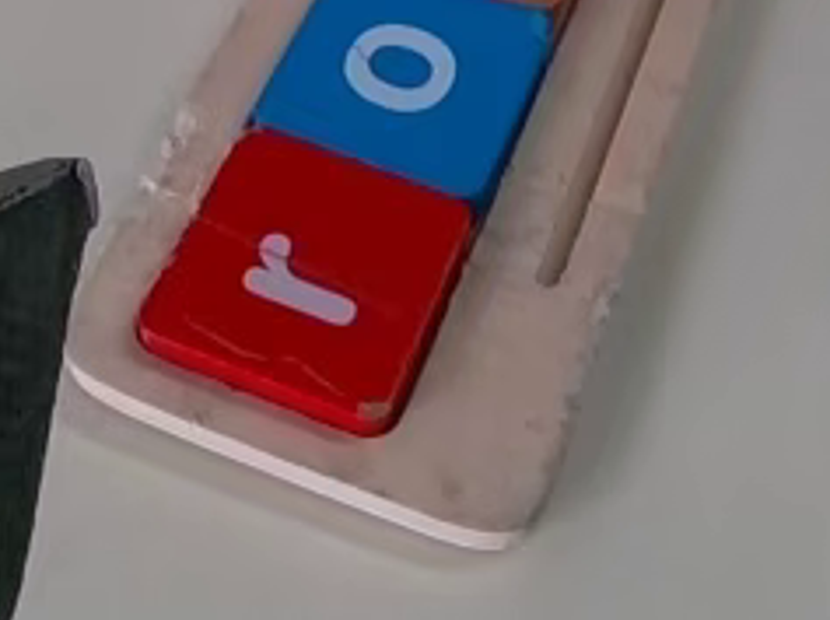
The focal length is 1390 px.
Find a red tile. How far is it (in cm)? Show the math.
Position in the image: (306, 285)
Edge pixels: (188, 231), (432, 328)
Span in pixels = sqrt((432 - 188)**2 + (328 - 231)**2) = 263 px
Actual span ~ 3.1 cm
Depth = focal length * actual span / span in pixels = 1390 * 3.1 / 263 = 16.4 cm
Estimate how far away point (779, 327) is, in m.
0.173
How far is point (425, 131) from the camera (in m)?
0.175
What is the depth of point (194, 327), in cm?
15.8
